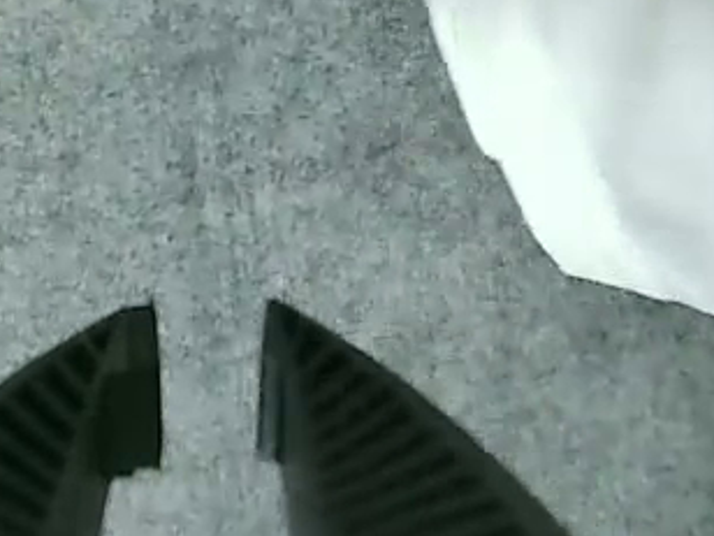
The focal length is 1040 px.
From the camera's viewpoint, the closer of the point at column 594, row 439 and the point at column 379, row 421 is the point at column 379, row 421.
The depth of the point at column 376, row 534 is 9.6 cm.
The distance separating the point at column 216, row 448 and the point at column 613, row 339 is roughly 9.5 cm.
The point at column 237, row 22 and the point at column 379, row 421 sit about 13.6 cm from each other.
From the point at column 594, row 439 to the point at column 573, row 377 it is 1.6 cm.
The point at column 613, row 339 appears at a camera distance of 24.8 cm.
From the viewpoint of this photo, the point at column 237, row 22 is 22.5 cm away.
